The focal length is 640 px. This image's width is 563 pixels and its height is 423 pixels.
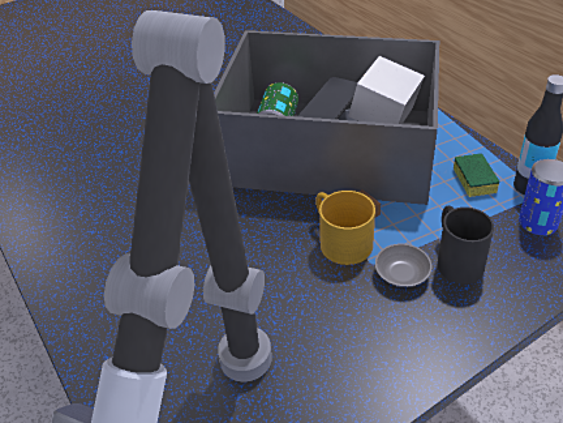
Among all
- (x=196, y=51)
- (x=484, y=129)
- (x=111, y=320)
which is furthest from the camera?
(x=484, y=129)

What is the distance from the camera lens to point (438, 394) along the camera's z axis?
0.889 m

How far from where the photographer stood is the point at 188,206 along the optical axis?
1.193 meters

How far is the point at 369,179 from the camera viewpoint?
1.146 m

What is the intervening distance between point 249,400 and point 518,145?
1.148m

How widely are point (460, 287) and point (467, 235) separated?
8.9cm

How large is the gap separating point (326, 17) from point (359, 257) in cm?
140.5

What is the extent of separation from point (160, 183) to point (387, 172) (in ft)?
2.083

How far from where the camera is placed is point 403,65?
1.301 meters

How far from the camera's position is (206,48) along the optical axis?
54.7 cm

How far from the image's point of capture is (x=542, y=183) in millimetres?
1015

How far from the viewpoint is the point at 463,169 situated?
1181 mm

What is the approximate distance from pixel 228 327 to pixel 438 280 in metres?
0.367

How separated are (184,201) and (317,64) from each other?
2.711 feet

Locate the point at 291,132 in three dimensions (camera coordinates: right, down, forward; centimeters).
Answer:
(1.7, -13.7, 110.7)

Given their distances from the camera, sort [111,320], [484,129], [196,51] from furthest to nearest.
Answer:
1. [484,129]
2. [111,320]
3. [196,51]

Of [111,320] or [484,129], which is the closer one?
[111,320]

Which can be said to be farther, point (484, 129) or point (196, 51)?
point (484, 129)

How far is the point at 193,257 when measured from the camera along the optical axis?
1100 millimetres

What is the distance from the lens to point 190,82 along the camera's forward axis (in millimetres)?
557

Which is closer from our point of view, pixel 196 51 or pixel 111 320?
pixel 196 51

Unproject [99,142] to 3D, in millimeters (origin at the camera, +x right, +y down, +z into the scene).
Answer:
(-381, -144, 1352)

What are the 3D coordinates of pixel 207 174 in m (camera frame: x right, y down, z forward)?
(-0.075, -0.038, 0.654)
